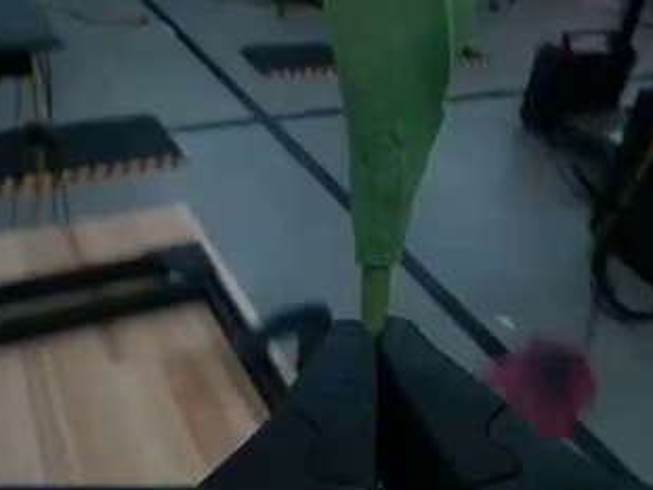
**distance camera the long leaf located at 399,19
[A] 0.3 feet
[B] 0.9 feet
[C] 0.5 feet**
[A] 0.3 feet

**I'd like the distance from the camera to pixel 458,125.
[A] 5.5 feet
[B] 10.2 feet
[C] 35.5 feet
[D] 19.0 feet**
[B] 10.2 feet

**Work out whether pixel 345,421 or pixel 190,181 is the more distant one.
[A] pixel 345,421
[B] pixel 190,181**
[B] pixel 190,181

